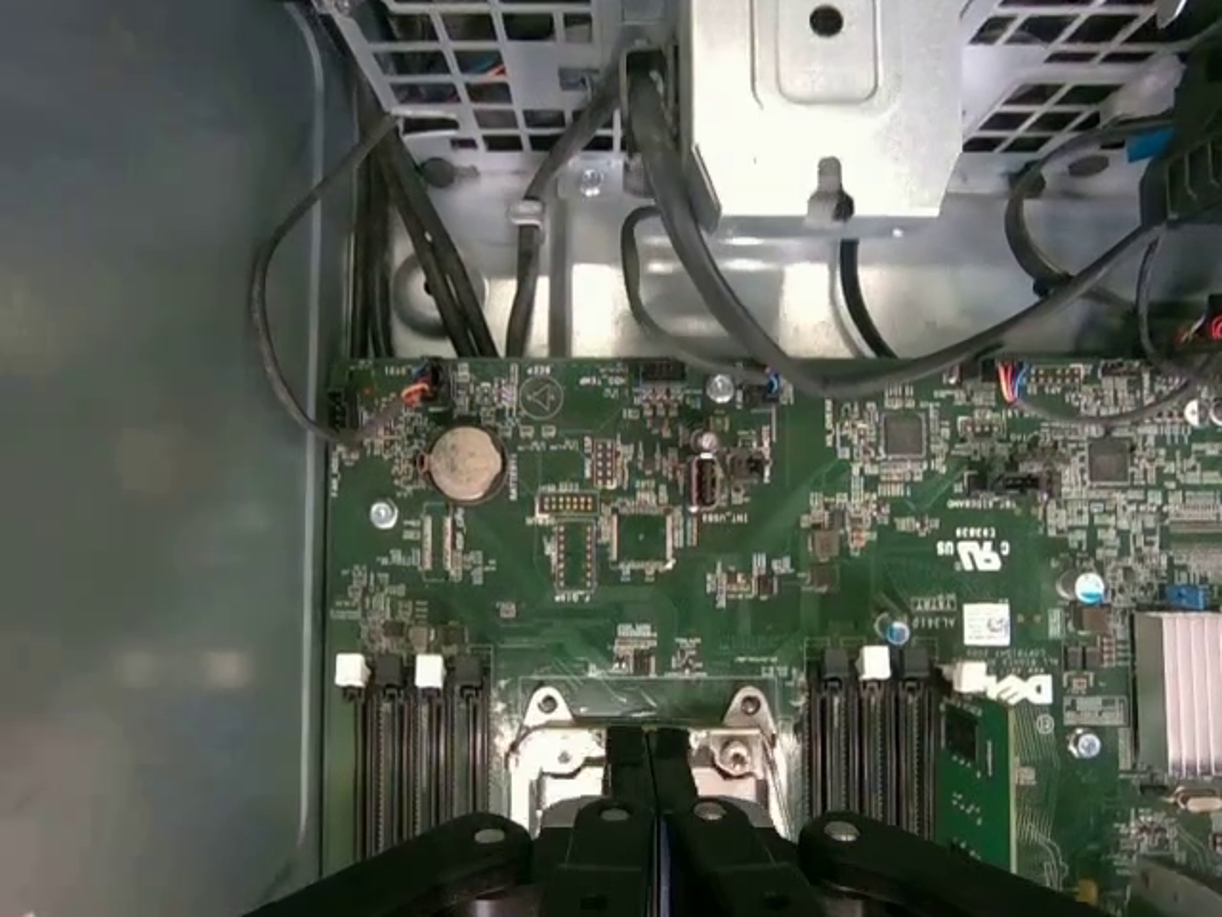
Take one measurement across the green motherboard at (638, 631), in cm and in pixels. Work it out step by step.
Real span ≈ 22.6 cm
Opposite edges: (325, 626), (1136, 640)
Span in the image = √((1136 − 325)² + (640 − 626)²) = 811 px
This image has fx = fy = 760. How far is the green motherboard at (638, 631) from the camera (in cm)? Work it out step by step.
Depth = focal length × real span ÷ span in the image = 760 × 22.6 ÷ 811 = 21.2 cm
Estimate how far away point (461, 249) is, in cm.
23.3
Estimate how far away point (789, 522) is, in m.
0.212
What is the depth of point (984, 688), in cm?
20.9
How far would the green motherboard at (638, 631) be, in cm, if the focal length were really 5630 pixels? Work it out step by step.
Depth = focal length × real span ÷ span in the image = 5630 × 22.6 ÷ 811 = 156.9 cm
